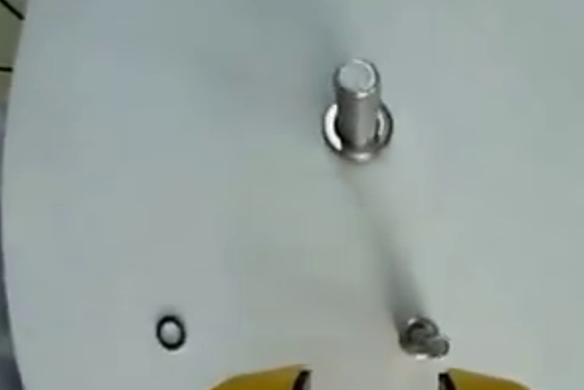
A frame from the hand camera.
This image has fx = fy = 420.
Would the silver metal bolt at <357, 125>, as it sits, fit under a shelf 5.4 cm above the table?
No
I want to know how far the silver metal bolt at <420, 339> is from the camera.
18.5 cm
